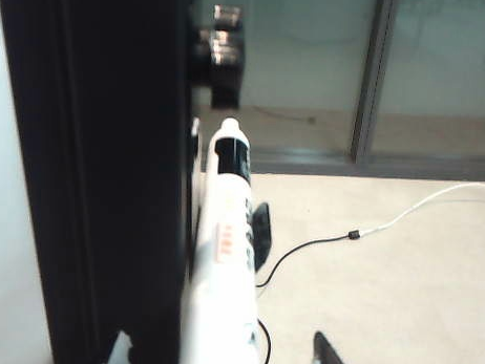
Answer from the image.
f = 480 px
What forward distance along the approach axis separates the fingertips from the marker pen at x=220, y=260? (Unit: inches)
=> approx. 0.7 in
